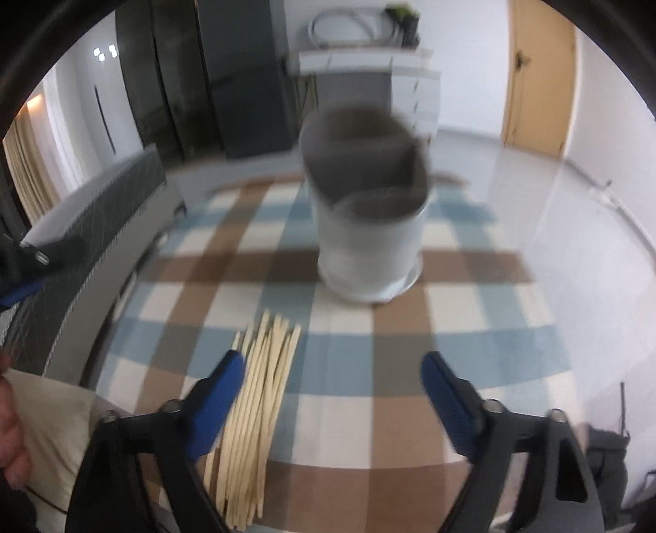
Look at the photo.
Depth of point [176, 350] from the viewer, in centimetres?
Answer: 23.7 centimetres
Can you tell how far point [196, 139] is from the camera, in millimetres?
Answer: 1503 millimetres
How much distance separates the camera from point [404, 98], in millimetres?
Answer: 1283 millimetres
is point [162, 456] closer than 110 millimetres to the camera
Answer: yes
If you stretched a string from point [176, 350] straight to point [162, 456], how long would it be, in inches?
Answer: 9.3 inches
